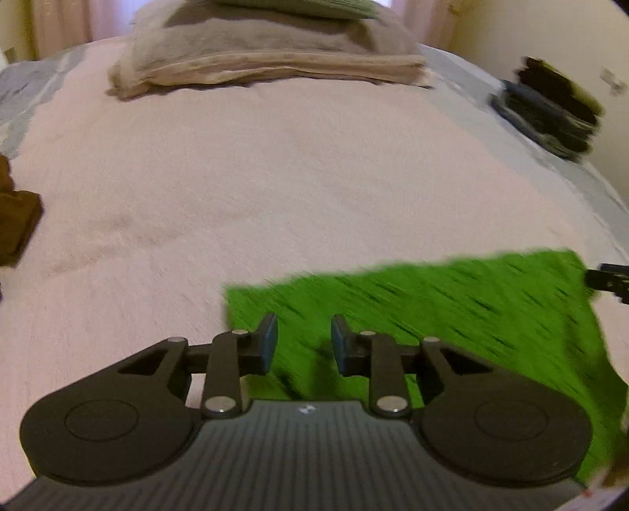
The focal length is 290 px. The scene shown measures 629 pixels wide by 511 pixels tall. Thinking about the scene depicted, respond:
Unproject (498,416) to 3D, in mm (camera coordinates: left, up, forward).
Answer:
(-43, -38, 50)

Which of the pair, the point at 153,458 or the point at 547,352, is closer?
the point at 153,458

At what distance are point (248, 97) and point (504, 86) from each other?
2.680 ft

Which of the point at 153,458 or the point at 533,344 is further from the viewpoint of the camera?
the point at 533,344

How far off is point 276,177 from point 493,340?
273mm

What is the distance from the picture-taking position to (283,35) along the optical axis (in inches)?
17.86

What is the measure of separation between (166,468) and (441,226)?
33.4cm

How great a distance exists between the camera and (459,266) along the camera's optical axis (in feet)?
0.79

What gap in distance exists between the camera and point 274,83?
495 millimetres

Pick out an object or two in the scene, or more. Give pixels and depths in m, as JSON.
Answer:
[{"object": "pink bedspread", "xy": [274, 177], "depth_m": 0.321}, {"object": "green knit garment", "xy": [452, 314], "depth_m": 0.206}]

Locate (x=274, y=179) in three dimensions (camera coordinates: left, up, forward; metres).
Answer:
(0.043, 0.082, 0.319)

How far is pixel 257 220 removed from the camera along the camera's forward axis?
278mm

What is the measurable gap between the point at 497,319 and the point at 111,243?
0.36 meters

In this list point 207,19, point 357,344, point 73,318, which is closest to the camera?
point 357,344

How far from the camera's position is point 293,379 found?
15.7 cm

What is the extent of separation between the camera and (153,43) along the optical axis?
1.239 feet

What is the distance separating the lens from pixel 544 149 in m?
0.61

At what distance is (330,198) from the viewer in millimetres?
313
